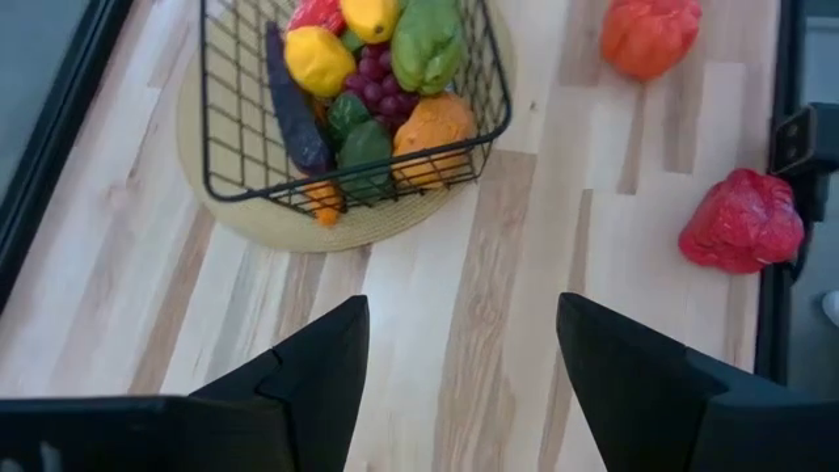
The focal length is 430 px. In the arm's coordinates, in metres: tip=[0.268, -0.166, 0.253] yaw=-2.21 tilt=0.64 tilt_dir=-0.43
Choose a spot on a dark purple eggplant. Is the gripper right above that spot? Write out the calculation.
Dark purple eggplant: at (310, 152)
Where the gripper would land: (485, 345)
Gap right in the image ≈ -0.141 m
Gap up in the image ≈ 0.158 m
Image right, in the arm's axes = (cos(yaw), sin(yaw)) = (cos(-2.21), sin(-2.21)) = (-0.597, -0.803)
Image up, in the arm's axes = (-sin(yaw), cos(yaw)) = (0.803, -0.597)
Move = gap right × image right + gap up × image up = -0.141 × (-0.597, -0.803) + 0.158 × (0.803, -0.597) = (0.211, 0.019) m
Target = tip + move = (0.268, -0.166) + (0.211, 0.019) = (0.479, -0.147) m
Distance to move = √(0.211² + 0.019²) = 0.212 m
Lined up (within 0.02 m)? 0.212 ≥ 0.02, so no
